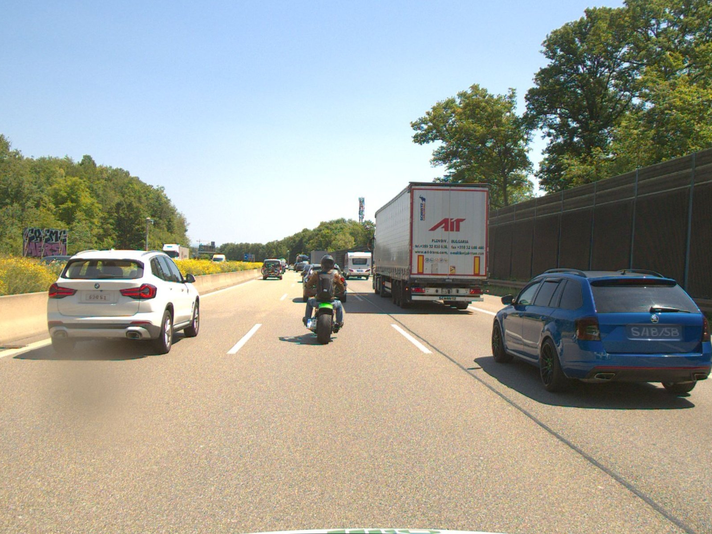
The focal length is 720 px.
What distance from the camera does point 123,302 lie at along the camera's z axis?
10492 millimetres

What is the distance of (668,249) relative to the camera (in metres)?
24.4

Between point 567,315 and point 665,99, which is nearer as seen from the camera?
point 567,315

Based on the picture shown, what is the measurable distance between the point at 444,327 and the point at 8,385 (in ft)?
36.9

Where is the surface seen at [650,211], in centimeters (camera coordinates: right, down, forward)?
(1051, -190, 2577)

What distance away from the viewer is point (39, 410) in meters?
7.37

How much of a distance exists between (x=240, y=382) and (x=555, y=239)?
28989 mm

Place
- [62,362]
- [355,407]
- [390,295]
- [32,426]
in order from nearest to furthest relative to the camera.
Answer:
1. [32,426]
2. [355,407]
3. [62,362]
4. [390,295]

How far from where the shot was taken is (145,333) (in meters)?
10.5

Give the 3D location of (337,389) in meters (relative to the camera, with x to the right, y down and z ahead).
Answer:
(-0.22, 1.43, 8.86)

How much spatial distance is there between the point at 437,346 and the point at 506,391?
15.5 ft

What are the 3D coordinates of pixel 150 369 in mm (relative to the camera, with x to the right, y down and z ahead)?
(-2979, 1415, 10377)

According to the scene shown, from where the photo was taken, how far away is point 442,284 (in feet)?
92.5

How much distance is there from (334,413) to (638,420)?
10.1 feet

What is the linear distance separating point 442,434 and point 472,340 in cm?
862

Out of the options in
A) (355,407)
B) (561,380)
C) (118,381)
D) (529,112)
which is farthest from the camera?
(529,112)

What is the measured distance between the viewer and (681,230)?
23.6m

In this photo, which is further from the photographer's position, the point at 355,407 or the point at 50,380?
the point at 50,380

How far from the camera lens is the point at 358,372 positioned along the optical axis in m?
10.3

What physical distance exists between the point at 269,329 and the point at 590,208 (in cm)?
1946

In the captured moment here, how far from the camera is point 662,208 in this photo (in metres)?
25.0

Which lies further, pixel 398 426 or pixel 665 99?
pixel 665 99

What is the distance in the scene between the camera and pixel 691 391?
8.58 metres
